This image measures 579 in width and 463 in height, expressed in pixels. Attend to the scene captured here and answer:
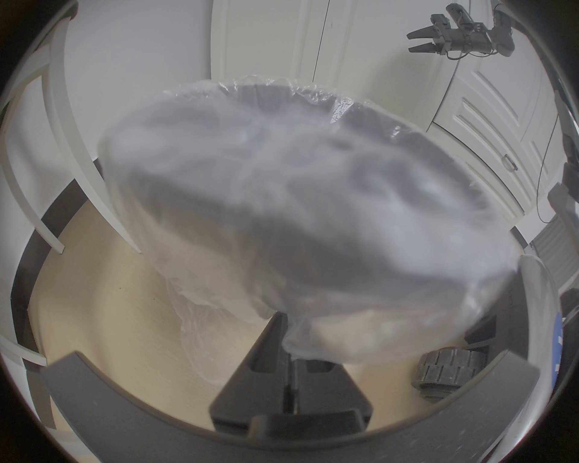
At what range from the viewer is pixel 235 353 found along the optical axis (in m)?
0.170

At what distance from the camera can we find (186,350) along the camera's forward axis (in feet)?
0.527

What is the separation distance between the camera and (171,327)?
0.173 metres

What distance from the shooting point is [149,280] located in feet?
0.664

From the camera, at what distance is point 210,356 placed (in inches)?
6.41

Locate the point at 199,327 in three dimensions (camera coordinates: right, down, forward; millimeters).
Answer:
(-125, 134, 176)

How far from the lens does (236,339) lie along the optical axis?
0.176 meters

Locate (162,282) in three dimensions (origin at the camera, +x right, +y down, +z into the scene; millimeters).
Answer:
(-207, 83, 203)

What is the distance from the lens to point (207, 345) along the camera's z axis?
170mm

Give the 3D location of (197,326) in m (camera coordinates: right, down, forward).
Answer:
(-0.128, 0.133, 0.177)

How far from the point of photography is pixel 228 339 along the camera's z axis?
0.175m

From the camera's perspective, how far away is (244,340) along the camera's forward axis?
0.573 ft
